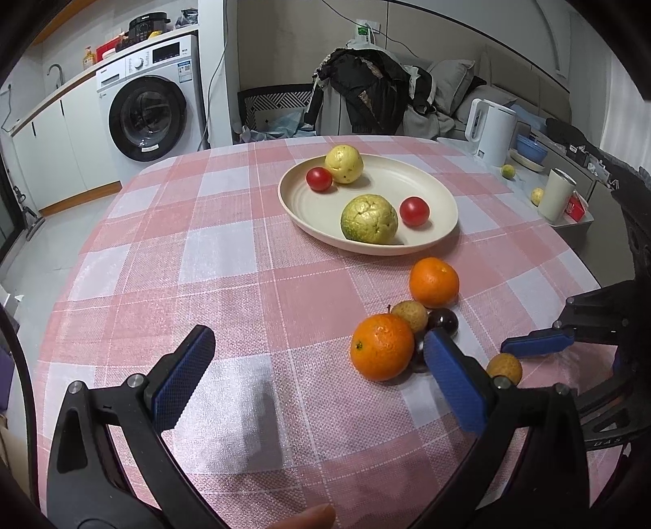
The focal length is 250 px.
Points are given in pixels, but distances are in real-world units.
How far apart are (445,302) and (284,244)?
0.15 meters

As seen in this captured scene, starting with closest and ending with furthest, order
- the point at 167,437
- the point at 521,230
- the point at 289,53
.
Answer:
the point at 167,437 → the point at 521,230 → the point at 289,53

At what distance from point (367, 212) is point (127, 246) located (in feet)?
0.85

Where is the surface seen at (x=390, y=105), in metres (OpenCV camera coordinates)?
(0.311, -0.641, 0.908)

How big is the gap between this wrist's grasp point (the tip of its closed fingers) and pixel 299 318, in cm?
4.6

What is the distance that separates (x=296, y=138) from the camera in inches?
17.84

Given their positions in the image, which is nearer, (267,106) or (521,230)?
(521,230)

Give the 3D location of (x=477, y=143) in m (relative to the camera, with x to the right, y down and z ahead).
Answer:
(0.562, -0.396, 0.692)

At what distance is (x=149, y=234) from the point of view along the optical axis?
23.9cm

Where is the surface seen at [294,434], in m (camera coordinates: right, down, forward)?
(-0.013, 0.101, 0.115)

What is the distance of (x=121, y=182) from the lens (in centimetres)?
109.7

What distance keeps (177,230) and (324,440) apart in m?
0.25

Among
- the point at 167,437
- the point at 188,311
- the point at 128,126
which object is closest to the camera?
the point at 167,437

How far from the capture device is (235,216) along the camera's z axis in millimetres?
262

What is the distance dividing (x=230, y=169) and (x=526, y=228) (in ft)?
1.47

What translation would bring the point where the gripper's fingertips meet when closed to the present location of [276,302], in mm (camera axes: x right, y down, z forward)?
(-31, 1, 53)

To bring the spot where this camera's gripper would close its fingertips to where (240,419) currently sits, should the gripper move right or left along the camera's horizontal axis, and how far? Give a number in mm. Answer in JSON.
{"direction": "left", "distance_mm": 46}

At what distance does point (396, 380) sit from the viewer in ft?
0.46

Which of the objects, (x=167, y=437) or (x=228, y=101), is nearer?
(x=167, y=437)

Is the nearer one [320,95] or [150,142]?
[150,142]

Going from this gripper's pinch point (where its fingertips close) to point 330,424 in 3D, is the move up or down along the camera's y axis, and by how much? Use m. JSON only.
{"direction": "down", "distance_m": 0.062}

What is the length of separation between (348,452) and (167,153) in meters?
1.41

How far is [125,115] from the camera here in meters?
0.86

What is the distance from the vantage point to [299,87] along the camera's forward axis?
1450 mm

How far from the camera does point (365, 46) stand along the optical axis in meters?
0.89

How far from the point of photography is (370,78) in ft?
2.73

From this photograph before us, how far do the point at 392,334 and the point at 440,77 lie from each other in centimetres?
166.6
